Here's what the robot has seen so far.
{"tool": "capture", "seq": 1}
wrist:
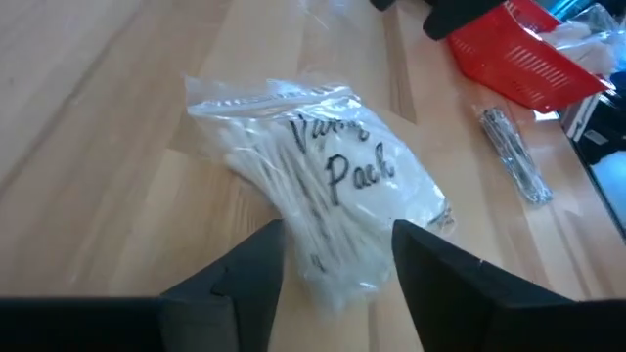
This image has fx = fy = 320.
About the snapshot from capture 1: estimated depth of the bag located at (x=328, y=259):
109 mm
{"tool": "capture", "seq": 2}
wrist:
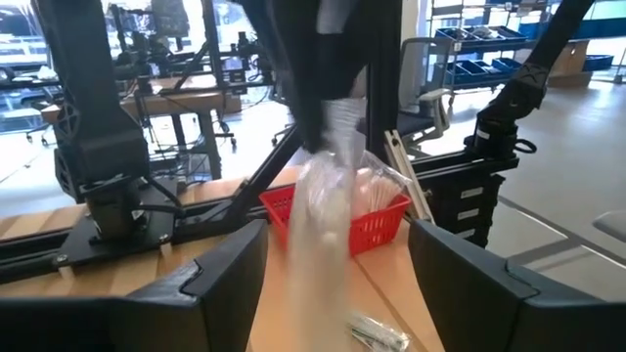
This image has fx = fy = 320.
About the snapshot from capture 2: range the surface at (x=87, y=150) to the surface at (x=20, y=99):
4038 mm
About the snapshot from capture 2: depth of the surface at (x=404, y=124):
2429 mm
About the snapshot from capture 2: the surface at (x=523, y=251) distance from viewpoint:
1648 mm
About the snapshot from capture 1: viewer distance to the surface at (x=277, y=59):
151 mm
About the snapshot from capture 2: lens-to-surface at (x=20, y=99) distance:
3173 mm
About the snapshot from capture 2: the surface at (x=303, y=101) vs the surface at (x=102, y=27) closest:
the surface at (x=303, y=101)
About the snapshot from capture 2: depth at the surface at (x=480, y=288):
69 mm
